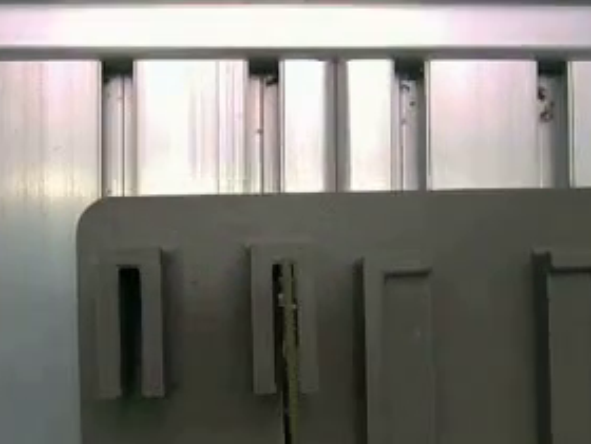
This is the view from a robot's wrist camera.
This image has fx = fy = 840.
**Let me know the depth of the surface at <577, 163>. In centimetres, please. Return JSON.**
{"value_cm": 23.6}

**Estimate the distance that separates the surface at <577, 163> and the surface at <323, 51>. In centimetres, please. Return JSON.**
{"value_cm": 7.6}

**Guess how far the surface at <551, 81> is from the lens. In centimetres, please. Return JSON.**
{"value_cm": 24.2}

**what depth is the surface at <26, 248> at
In centimetres, please. Return JSON.**
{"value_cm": 22.3}

